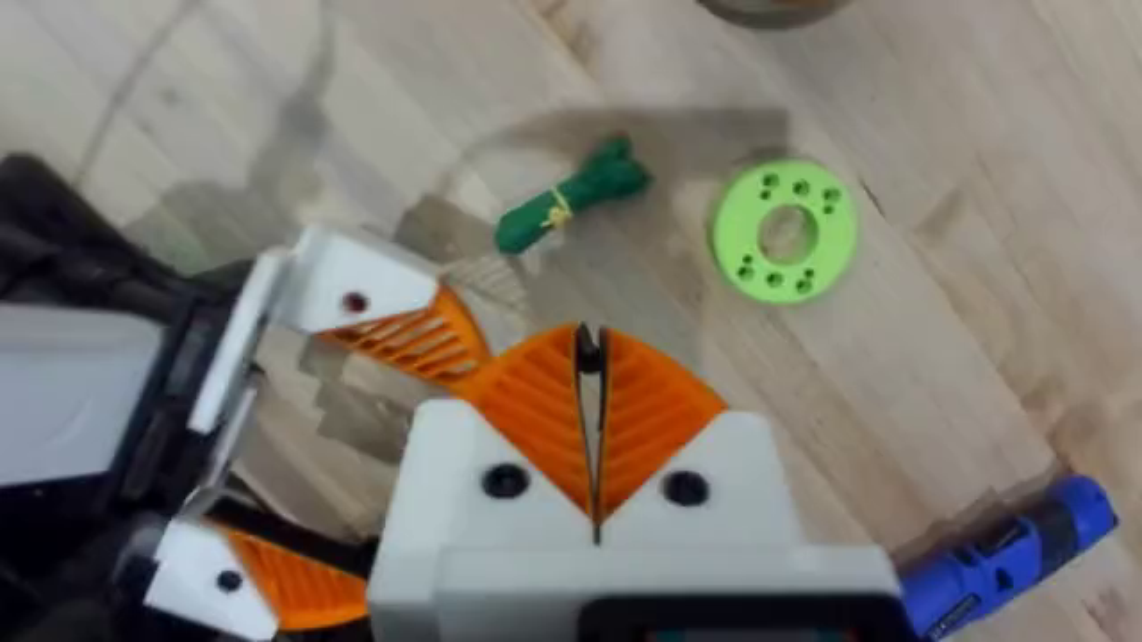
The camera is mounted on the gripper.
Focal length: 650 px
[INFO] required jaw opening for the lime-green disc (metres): 0.087
